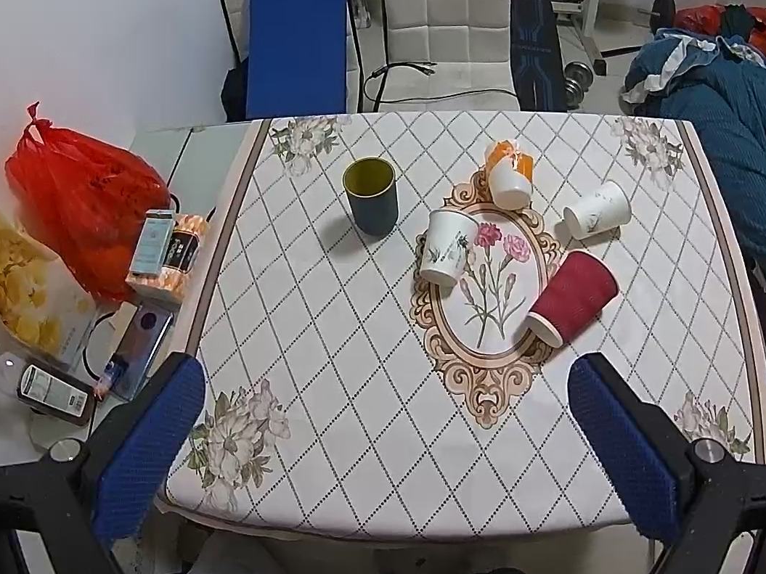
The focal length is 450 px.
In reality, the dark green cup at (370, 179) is 6.4 centimeters wide.
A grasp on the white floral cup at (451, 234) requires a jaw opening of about 6.0 centimeters.
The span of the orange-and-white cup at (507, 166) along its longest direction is 10.3 centimeters.
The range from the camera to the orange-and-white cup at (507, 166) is 63.5 centimeters.
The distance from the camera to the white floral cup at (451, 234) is 58.5 centimeters.
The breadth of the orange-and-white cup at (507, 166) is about 6.8 centimeters.
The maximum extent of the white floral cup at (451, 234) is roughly 10.3 centimeters.
